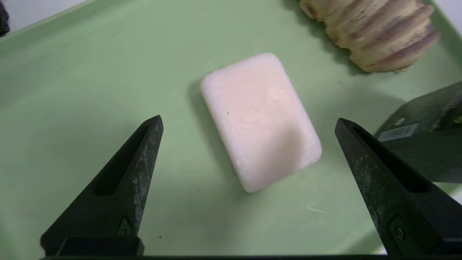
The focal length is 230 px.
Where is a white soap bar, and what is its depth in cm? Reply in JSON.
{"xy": [270, 138], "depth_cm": 15.2}
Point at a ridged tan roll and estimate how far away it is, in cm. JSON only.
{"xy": [382, 28], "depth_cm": 16.3}
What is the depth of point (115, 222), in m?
0.069
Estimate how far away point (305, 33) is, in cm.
19.9
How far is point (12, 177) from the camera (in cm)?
16.4
